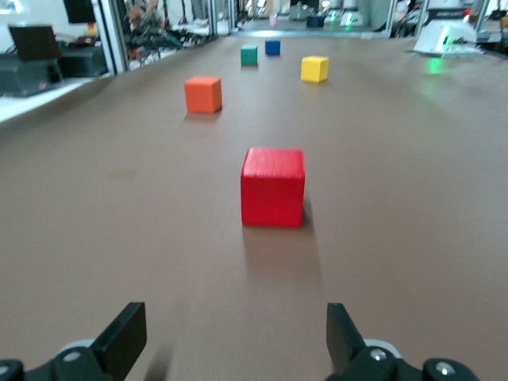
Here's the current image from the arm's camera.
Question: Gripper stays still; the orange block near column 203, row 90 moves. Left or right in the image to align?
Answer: right

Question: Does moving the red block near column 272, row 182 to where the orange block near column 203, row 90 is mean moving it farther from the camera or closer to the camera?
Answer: farther

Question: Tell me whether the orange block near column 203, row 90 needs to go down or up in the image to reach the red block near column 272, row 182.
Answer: down

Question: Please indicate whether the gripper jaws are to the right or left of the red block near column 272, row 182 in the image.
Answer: left

